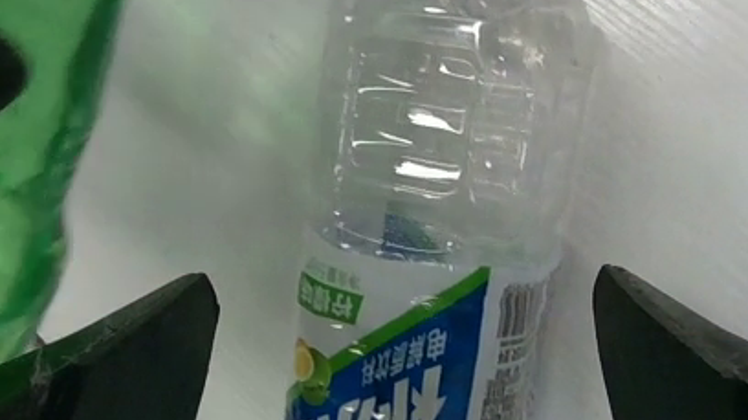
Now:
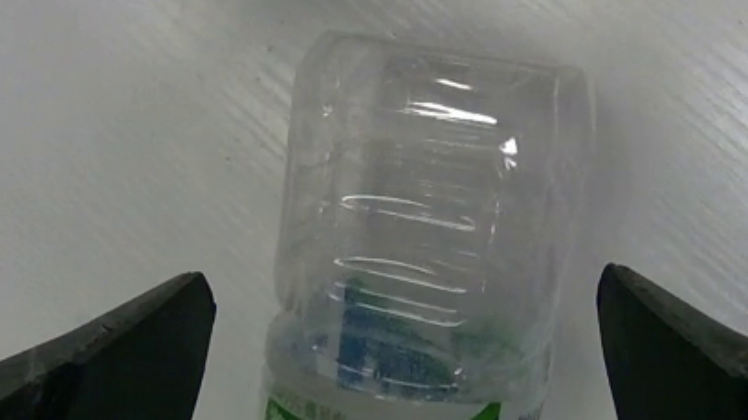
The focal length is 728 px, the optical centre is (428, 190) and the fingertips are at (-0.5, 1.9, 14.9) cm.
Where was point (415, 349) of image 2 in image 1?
[416, 220]
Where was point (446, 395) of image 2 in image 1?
[441, 258]
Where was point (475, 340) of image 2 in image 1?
[468, 215]
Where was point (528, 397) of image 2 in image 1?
[517, 269]
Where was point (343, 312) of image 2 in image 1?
[359, 191]
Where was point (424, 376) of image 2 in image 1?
[422, 243]
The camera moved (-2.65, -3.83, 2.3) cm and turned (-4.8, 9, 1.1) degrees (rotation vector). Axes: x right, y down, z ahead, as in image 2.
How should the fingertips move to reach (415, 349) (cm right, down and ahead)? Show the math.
Same point in image 1: (416, 220)
Lens distortion: small
Corrected for the turn = (416, 220) rotated by (4.8, -9, -1.1) degrees = (300, 160)
Disparity in y = 160 - 349 = -189 px
Pixels from centre = 160 - 190 = -30 px
Depth = (focal length * move down - pixels from centre * move ahead) / disparity = (728 * (-3.83) - (-30) * 2.3) / (-189) = (-2788.24 - (-69)) / (-189) = -2719.24 / (-189) = 14.4 cm
Right of the camera = (x - centre x) * depth / focal length = (415 - 428) * 14.4 / 728 = -0.3 cm
Down from the camera = (y - centre y) * depth / focal length = (349 - 190) * 14.4 / 728 = 3.1 cm
Offset = (right, down, depth) - fingertips = (-0.3, 3.1, 14.4) - (-0.5, 1.9, 14.9) = (0.2, 1.2, -0.5) cm
Between the fingers? yes
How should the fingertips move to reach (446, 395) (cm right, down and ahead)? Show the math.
Same point in image 1: (441, 258)
Lens distortion: small
Corrected for the turn = (441, 258) rotated by (4.8, -9, -1.1) degrees = (327, 198)
Disparity in y = 198 - 395 = -197 px
Pixels from centre = 198 - 190 = 8 px
Depth = (focal length * move down - pixels from centre * move ahead) / disparity = (728 * (-3.83) - 8 * 2.3) / (-197) = (-2788.24 - 18.4) / (-197) = -2806.64 / (-197) = 14.2 cm
Right of the camera = (x - centre x) * depth / focal length = (446 - 428) * 14.2 / 728 = 0.4 cm
Down from the camera = (y - centre y) * depth / focal length = (395 - 190) * 14.2 / 728 = 4.0 cm
Offset = (right, down, depth) - fingertips = (0.4, 4.0, 14.2) - (-0.5, 1.9, 14.9) = (0.9, 2.1, -0.7) cm
Between the fingers? yes
